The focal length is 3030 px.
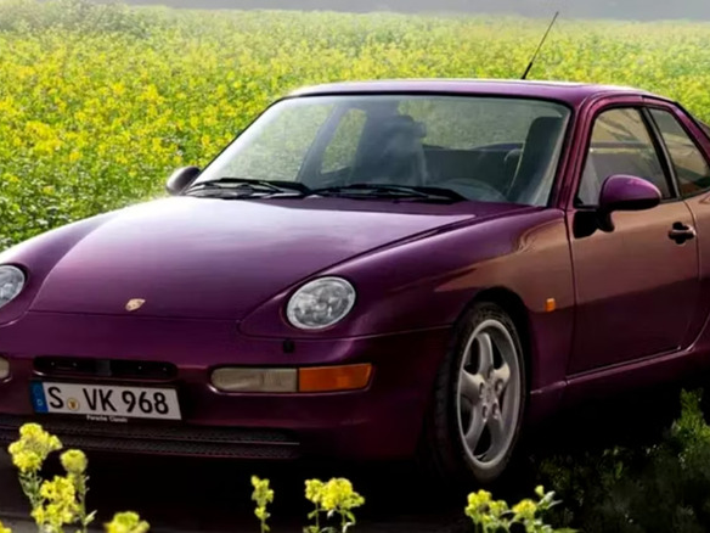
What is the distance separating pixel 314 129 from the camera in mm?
11986

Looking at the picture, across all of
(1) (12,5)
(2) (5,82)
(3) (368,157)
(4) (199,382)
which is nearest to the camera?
(4) (199,382)

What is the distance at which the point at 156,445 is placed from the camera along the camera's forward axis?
9496 millimetres

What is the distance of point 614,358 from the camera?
11.5m

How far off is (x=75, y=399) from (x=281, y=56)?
44.2 meters

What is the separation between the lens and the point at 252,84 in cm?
3884

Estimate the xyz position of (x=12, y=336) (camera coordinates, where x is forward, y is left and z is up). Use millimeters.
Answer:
(9761, 1103, -225)

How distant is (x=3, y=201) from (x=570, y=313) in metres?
7.80

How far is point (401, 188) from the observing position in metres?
11.2

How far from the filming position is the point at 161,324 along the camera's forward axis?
9490mm

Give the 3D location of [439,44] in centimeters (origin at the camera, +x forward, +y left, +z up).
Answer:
(6292, -175, 461)

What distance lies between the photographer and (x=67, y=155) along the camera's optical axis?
22934 millimetres

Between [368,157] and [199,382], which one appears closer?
[199,382]

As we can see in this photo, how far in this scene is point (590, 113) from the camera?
1195cm

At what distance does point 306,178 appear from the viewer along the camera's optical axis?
11658 mm

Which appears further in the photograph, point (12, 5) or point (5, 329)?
point (12, 5)

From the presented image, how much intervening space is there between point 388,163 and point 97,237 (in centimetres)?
146

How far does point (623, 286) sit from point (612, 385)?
0.38 meters

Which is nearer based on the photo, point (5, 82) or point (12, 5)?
point (5, 82)

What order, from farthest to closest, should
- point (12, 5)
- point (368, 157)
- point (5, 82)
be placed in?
point (12, 5) → point (5, 82) → point (368, 157)

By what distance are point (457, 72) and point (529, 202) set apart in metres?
38.9

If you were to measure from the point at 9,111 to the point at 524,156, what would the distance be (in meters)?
16.4

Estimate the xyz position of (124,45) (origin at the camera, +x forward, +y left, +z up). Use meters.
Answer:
(53.13, 4.04, 3.87)
